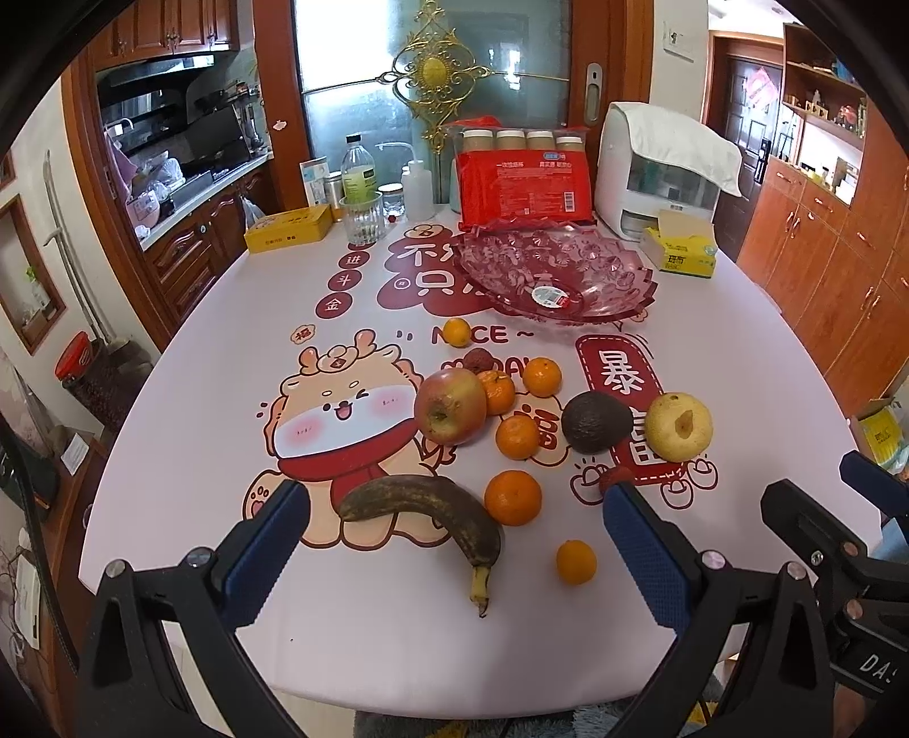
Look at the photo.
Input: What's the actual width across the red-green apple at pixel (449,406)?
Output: ~6.1 cm
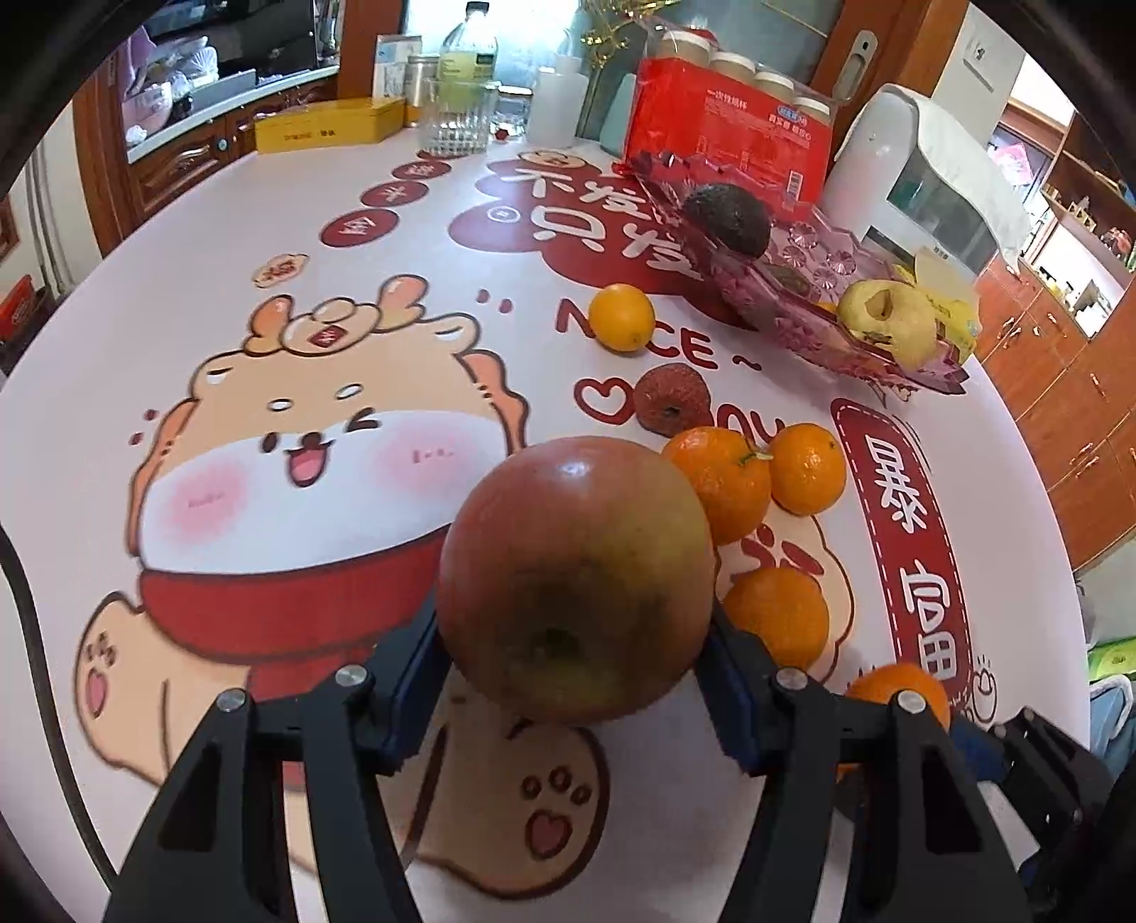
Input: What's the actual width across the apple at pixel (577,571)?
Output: ~5.5 cm
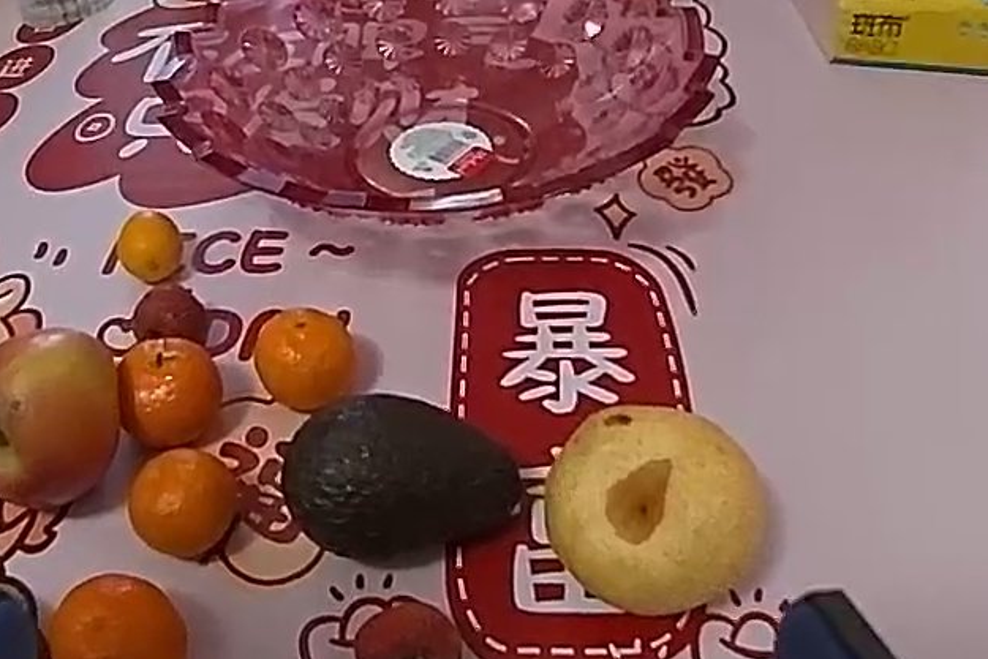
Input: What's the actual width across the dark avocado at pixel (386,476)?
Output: ~7.2 cm
